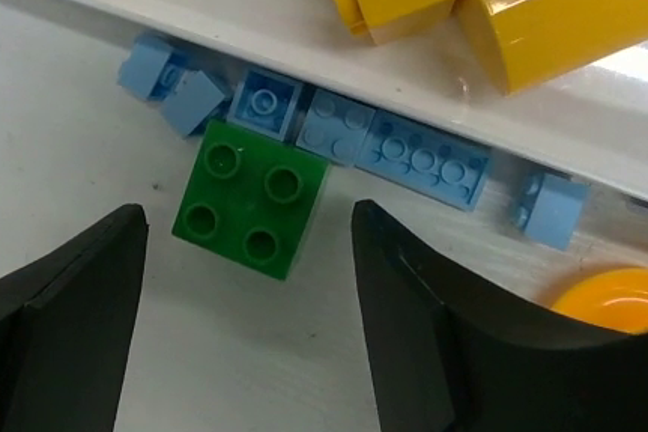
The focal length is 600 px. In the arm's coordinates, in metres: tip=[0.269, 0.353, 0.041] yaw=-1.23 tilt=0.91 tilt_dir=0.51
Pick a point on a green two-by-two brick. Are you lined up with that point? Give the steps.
Green two-by-two brick: pixel (253, 202)
Spot straight below the gripper: (248, 215)
Gap right in the image ~ 0.002 m
Gap up in the image ~ 0.003 m
Image right, in the arm's axes = (cos(yaw), sin(yaw)) = (cos(-1.23), sin(-1.23)) = (0.334, -0.942)
Image up, in the arm's axes = (-sin(yaw), cos(yaw)) = (0.942, 0.334)
Move = gap right * image right + gap up * image up = 0.002 * (0.334, -0.942) + 0.003 * (0.942, 0.334) = (0.003, -0.001) m
Target = tip + move = (0.269, 0.353) + (0.003, -0.001) = (0.272, 0.352) m
Length of the move = sqrt(0.003**2 + (-0.001)**2) = 0.003 m
Lined up (within 0.02 m)? 0.003 < 0.02, so yes
